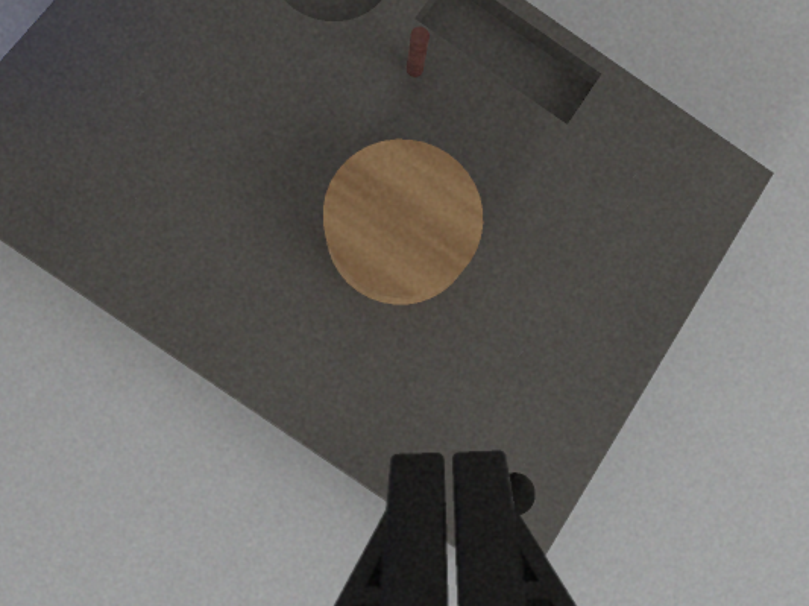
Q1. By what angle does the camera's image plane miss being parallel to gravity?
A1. 82°

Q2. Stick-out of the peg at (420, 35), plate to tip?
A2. 1.7 cm

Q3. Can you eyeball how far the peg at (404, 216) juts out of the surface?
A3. 1.6 cm

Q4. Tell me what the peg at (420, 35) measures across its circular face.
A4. 0.4 cm

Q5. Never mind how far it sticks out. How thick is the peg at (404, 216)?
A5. 3.6 cm

